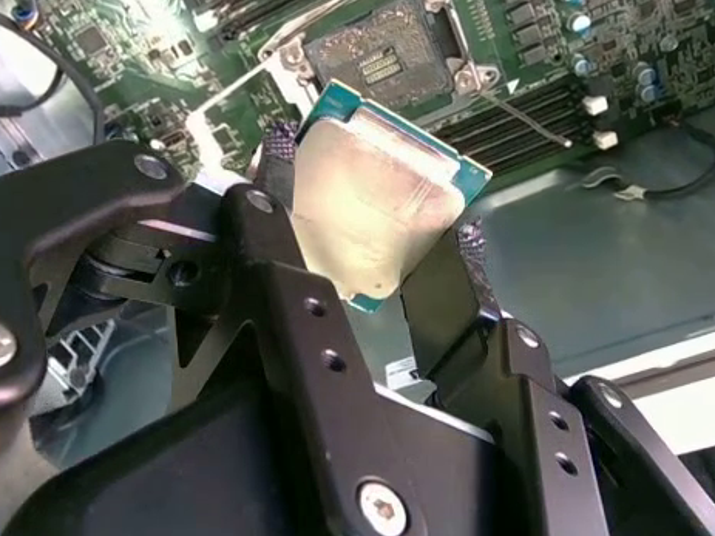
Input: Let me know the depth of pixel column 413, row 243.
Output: Estimated at 6.1 in.
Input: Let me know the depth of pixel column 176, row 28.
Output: Estimated at 11.2 in.
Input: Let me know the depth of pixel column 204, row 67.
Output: Estimated at 11.7 in.
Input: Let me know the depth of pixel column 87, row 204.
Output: Estimated at 3.3 in.
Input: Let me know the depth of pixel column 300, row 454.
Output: Estimated at 2.6 in.
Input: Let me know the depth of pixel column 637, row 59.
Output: Estimated at 11.8 in.
